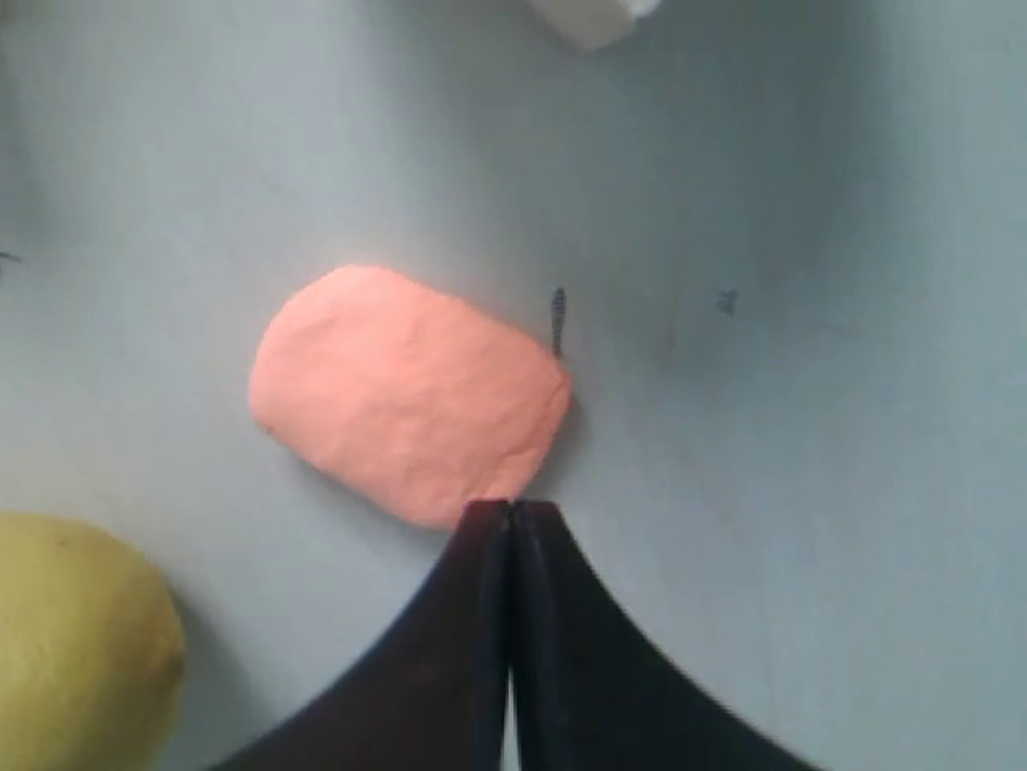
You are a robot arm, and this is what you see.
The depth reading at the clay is 14 centimetres.
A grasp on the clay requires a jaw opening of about 5 centimetres.
